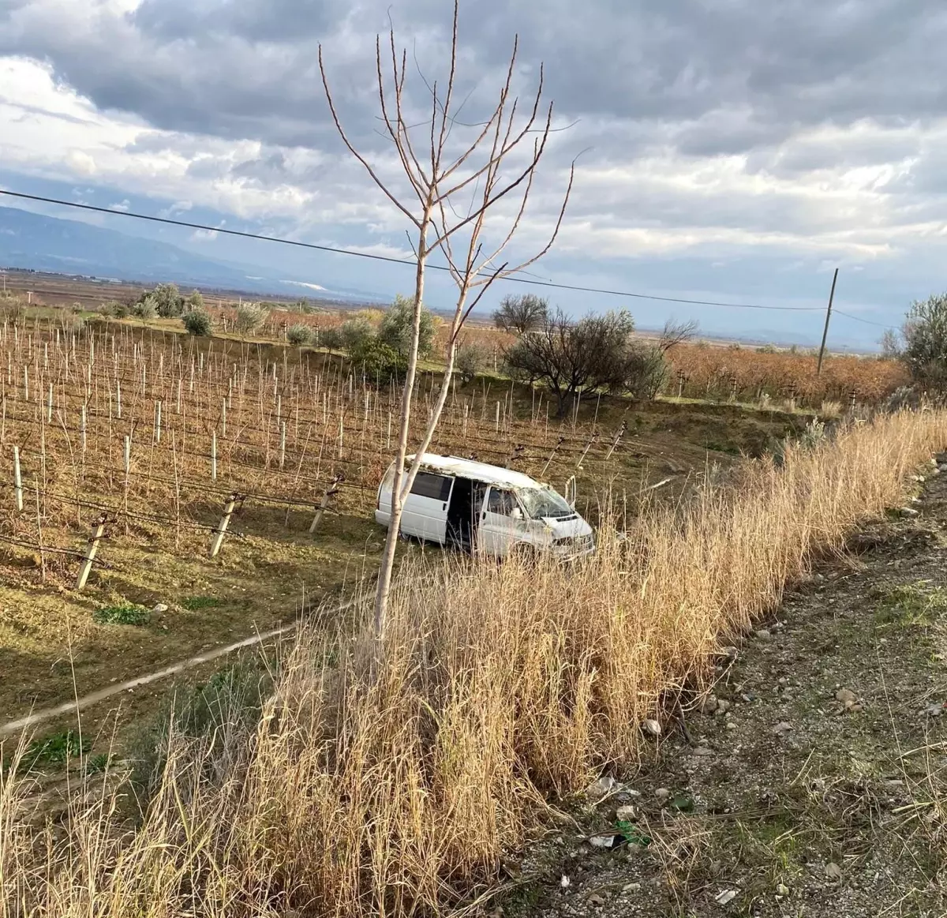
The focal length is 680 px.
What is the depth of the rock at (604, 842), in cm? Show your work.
Edges: (589, 843), (624, 840)
True size ~ 15.7 cm
Apparent size = sqrt((624 - 589)**2 + (843 - 840)**2) = 35 px
Distance from the camera = focal length * true size / apparent size = 680 * 15.7 / 35 = 305.0 cm
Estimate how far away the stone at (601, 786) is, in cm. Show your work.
Edges: (587, 796), (617, 781)
True size ~ 16.6 cm
Apparent size = sqrt((617 - 587)**2 + (796 - 781)**2) = 34 px
Distance from the camera = focal length * true size / apparent size = 680 * 16.6 / 34 = 332.0 cm
